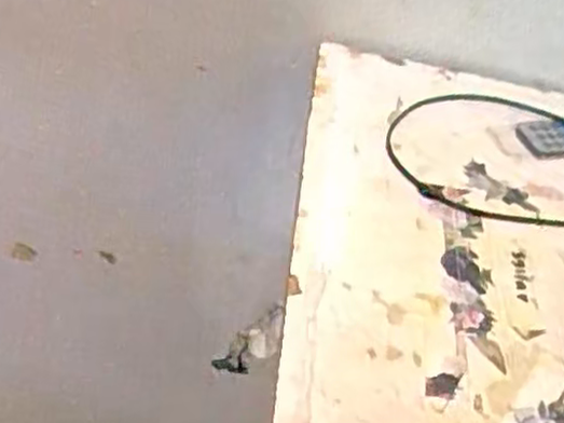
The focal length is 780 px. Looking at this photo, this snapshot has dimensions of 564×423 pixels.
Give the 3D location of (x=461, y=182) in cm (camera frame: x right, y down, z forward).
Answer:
(12.7, -2.0, 55.4)

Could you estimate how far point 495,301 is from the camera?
0.478 m

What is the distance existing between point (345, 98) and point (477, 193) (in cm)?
12.4

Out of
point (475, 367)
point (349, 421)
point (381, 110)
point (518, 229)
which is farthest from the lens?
point (381, 110)

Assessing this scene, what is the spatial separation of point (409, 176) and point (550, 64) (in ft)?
0.701

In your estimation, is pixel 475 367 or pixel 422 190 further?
pixel 422 190

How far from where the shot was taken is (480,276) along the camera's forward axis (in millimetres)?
492

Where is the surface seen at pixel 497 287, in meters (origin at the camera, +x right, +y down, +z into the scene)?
(0.135, 0.048, 0.488)

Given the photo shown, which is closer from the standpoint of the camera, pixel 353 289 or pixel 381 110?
pixel 353 289

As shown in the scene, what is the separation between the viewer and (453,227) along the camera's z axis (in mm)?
520

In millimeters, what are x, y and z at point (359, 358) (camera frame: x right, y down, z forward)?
(43, 81, 431)

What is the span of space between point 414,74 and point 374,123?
7.3cm

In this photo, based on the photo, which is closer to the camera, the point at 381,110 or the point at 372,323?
the point at 372,323

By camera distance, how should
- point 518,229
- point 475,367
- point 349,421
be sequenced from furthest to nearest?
point 518,229
point 475,367
point 349,421

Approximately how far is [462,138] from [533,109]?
8.0cm

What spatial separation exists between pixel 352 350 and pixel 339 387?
1.12 inches

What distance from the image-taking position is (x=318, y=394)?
0.412 m

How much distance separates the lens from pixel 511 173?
0.567 metres

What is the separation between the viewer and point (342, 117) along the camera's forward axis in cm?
58.2

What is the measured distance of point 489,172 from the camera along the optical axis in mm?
564

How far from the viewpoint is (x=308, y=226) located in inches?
19.85

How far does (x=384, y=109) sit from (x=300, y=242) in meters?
0.159

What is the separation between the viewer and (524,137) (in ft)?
1.962
